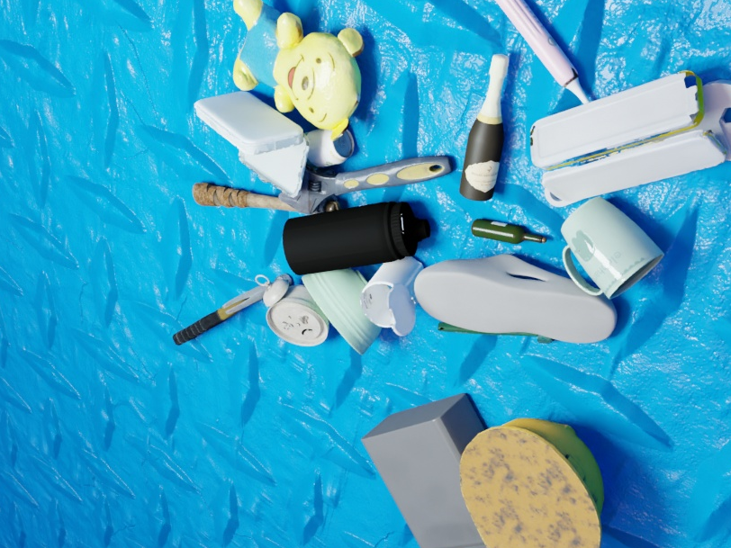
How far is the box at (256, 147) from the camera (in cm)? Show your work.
Opposite edges: (194, 103), (303, 178)
Actual span ≈ 19.4 cm
Apparent span = √((303 - 194)² + (178 - 103)²) = 132 px
Focal length ≈ 830 px
Depth = focal length · actual span / apparent span = 830 · 19.4 / 132 = 122.0 cm
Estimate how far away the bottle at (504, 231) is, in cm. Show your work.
Opposite edges: (471, 224), (547, 240)
Actual span ≈ 10.2 cm
Apparent span = √((547 - 471)² + (240 - 224)²) = 78 px
Depth = focal length · actual span / apparent span = 830 · 10.2 / 78 = 108.5 cm
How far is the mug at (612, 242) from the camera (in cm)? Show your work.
Opposite edges: (572, 211), (638, 281)
Actual span ≈ 11.5 cm
Apparent span = √((638 - 572)² + (281 - 211)²) = 96 px
Depth = focal length · actual span / apparent span = 830 · 11.5 / 96 = 99.4 cm
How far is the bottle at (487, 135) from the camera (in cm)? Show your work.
Opposite edges: (501, 53), (474, 200)
Actual span ≈ 18.7 cm
Apparent span = √((501 - 474)² + (200 - 53)²) = 149 px
Depth = focal length · actual span / apparent span = 830 · 18.7 / 149 = 104.2 cm
